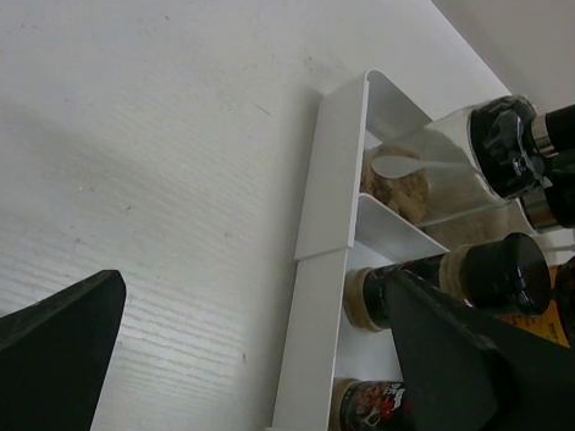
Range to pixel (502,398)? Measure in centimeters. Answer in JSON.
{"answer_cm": 7.7}
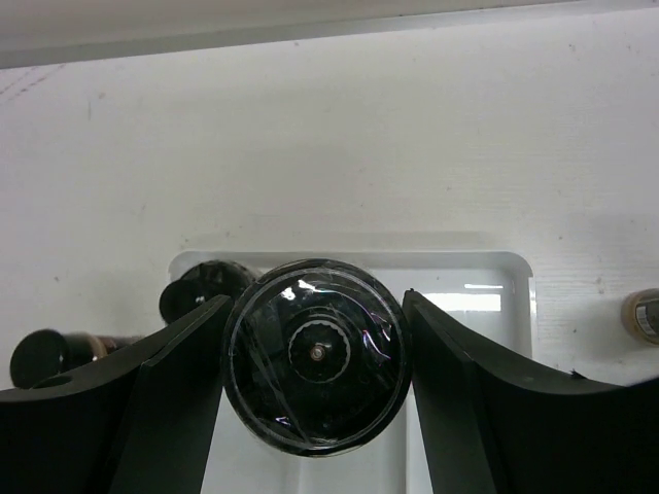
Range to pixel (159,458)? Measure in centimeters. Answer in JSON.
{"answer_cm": 8.5}
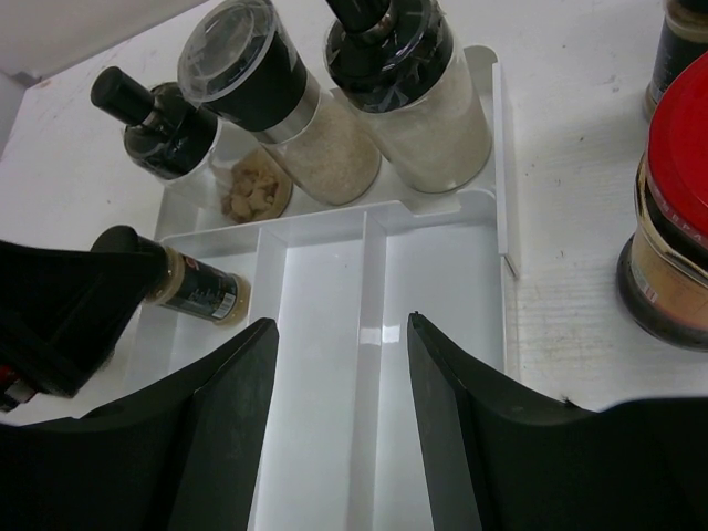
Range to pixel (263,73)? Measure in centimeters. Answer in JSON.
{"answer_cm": 20.6}
